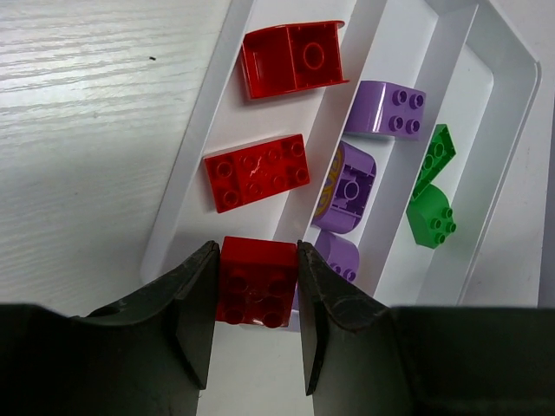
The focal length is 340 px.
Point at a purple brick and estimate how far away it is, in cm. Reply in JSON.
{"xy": [388, 108], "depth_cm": 21.2}
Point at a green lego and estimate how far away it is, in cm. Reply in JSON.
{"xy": [428, 212], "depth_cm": 28.5}
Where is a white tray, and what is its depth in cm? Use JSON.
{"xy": [453, 49], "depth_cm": 25.3}
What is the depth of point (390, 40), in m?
0.25
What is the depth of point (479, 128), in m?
0.33
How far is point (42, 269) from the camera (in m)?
0.17
